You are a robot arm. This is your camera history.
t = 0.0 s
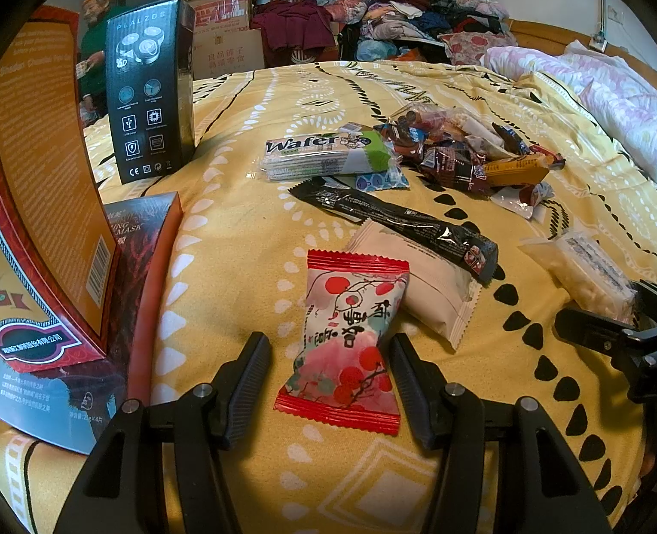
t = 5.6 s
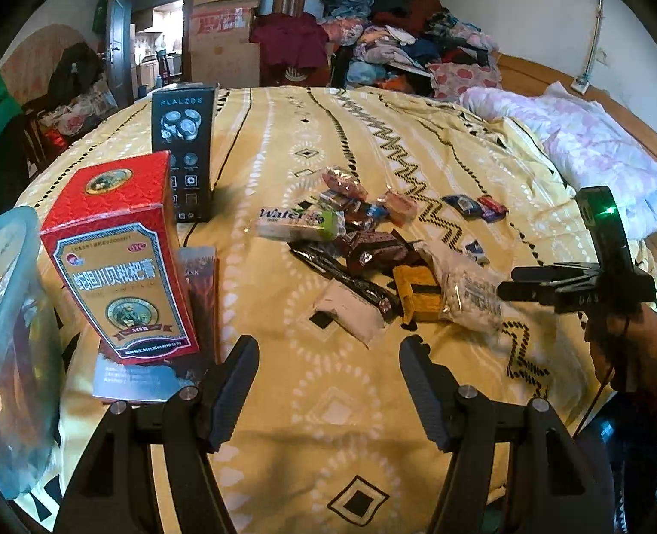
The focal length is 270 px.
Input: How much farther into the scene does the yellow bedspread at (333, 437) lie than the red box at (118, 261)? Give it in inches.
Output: Depth difference is 2.6 inches.
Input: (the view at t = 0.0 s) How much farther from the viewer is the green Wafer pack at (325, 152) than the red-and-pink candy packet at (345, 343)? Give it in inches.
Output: Estimated 3.3 inches.
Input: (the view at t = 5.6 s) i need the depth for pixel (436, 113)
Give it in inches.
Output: Close to 32.9 inches.
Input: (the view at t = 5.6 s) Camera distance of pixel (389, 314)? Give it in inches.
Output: It's 10.3 inches away.
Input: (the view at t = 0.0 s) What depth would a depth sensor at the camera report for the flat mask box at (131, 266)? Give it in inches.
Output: I'd estimate 4.5 inches.
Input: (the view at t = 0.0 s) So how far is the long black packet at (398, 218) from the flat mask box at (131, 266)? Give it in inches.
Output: 6.1 inches or so.
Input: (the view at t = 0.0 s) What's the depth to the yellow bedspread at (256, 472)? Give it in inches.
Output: Looks like 2.6 inches.
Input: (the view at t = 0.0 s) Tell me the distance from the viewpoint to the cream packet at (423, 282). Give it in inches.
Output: Looks like 4.6 inches.
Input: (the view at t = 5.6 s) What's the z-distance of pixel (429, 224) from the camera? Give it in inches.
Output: 15.4 inches from the camera.
